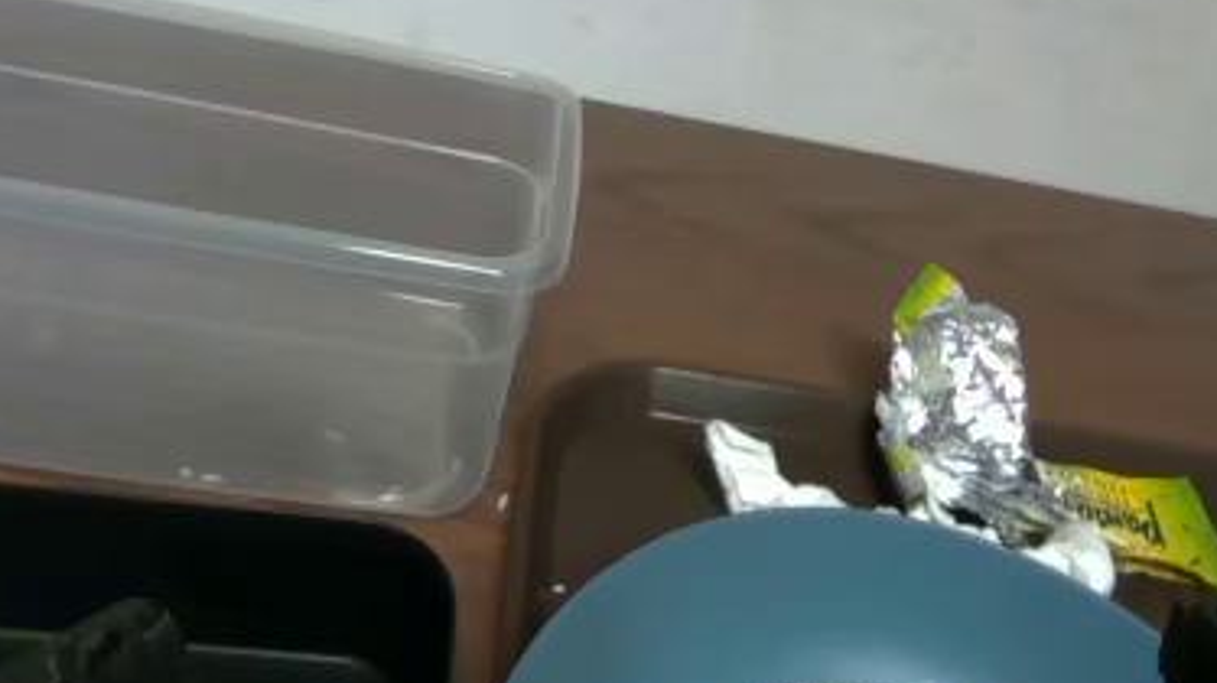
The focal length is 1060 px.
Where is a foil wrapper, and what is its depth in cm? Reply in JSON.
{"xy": [958, 440], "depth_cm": 36.0}
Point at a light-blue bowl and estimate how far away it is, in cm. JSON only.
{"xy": [818, 596], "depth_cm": 28.9}
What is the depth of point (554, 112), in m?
0.362
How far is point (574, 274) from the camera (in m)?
0.461
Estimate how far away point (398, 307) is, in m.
0.273
